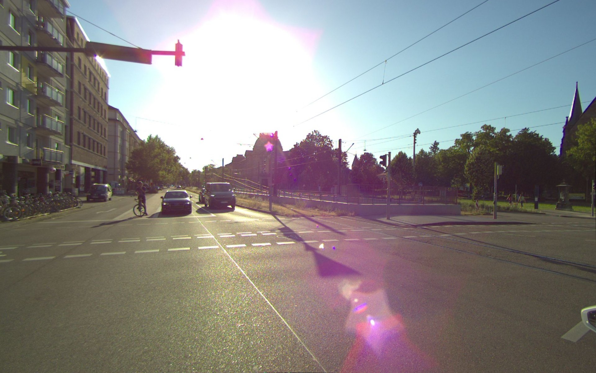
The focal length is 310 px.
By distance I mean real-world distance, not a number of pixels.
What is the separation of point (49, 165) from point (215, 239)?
104ft

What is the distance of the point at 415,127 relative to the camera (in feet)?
183

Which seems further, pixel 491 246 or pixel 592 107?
pixel 592 107

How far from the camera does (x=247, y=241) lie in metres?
8.68

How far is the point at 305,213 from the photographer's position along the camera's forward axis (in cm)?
1748

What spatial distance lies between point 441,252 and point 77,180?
1812 inches

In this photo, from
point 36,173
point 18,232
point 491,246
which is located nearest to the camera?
point 491,246

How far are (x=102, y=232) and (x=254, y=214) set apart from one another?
25.1 feet

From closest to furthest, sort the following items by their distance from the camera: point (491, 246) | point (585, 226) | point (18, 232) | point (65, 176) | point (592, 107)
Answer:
1. point (491, 246)
2. point (18, 232)
3. point (585, 226)
4. point (65, 176)
5. point (592, 107)

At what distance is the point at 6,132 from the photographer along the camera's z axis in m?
23.1

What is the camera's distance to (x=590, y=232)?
11.9 meters

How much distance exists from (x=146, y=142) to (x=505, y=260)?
243 feet

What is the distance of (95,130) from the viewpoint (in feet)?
157

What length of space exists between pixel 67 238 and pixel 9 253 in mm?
2126

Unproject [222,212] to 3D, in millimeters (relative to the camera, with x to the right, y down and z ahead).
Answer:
(-4706, 1365, 18513)

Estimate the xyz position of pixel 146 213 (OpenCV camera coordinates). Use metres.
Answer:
(-9.03, 1.38, 17.95)

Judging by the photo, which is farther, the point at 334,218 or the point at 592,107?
the point at 592,107

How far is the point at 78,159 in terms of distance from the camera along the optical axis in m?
39.8

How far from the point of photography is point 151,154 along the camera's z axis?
67.4 metres

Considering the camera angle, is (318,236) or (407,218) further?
(407,218)

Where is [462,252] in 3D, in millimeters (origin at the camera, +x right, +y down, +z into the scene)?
(4064, 1523, 7628)

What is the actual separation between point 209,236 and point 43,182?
101 feet

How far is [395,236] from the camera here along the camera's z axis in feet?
32.4
